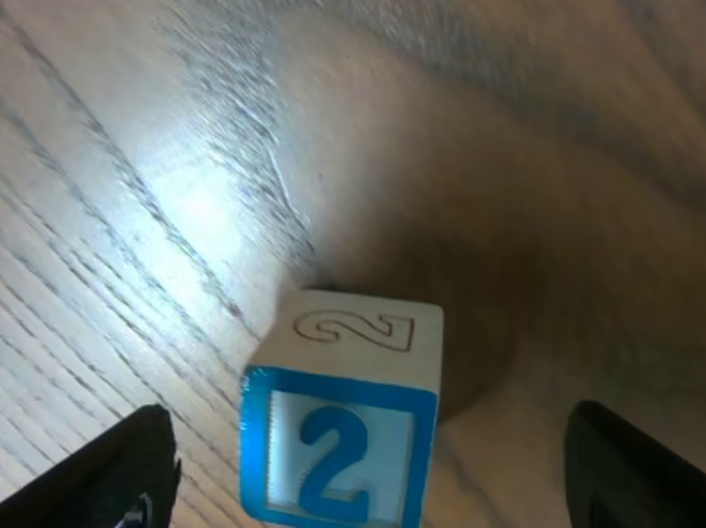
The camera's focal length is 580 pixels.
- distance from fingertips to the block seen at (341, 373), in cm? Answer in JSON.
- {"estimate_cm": 1.8}
